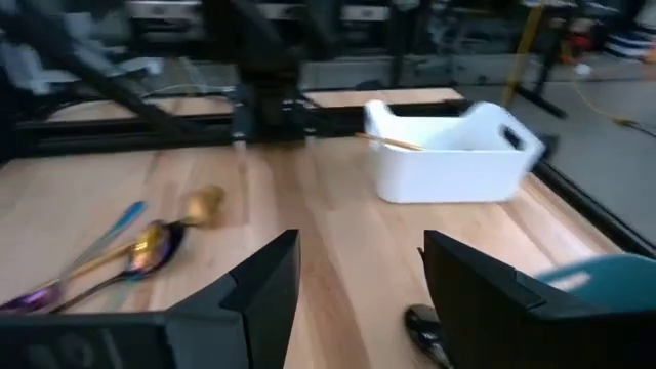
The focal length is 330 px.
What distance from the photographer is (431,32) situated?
10.315 ft

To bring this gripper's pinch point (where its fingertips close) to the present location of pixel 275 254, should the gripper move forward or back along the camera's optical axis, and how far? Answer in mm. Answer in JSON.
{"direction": "back", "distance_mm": 25}

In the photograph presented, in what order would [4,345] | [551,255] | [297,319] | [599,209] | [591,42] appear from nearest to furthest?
[4,345]
[297,319]
[551,255]
[599,209]
[591,42]

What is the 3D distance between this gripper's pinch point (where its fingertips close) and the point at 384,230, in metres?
0.27

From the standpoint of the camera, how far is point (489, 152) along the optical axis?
1.217 ft

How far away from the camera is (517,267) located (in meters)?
0.34

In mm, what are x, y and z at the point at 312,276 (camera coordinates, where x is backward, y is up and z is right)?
(-323, -88, -22)

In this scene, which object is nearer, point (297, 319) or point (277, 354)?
point (277, 354)

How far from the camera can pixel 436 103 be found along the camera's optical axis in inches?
25.19

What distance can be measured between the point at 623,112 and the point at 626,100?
1.139ft

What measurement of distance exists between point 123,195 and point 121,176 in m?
0.04

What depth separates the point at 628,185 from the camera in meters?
1.99

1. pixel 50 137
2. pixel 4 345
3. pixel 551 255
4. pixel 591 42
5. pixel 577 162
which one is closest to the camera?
pixel 4 345

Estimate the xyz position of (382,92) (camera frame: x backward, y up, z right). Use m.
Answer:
(-0.696, 0.192, 0.101)

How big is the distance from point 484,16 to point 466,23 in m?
1.04

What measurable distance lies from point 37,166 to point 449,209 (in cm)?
53.5

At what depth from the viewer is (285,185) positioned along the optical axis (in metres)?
0.43

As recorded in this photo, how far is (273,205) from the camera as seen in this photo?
0.40 metres

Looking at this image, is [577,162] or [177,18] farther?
[577,162]

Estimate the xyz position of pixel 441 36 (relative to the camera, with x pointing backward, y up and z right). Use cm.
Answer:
(-303.7, 135.8, 97.6)

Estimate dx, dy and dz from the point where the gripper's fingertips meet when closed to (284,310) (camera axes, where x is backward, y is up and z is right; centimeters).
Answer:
(2.6, -1.3, -2.3)

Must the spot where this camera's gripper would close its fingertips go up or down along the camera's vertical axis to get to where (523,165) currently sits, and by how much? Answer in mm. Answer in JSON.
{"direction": "up", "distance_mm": 41}

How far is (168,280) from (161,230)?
0.172 feet

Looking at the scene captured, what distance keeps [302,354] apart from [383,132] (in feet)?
0.85

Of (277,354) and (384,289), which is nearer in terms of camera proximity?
(277,354)

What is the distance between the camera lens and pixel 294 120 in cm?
51.8

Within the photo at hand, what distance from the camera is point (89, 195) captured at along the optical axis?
1.295 ft
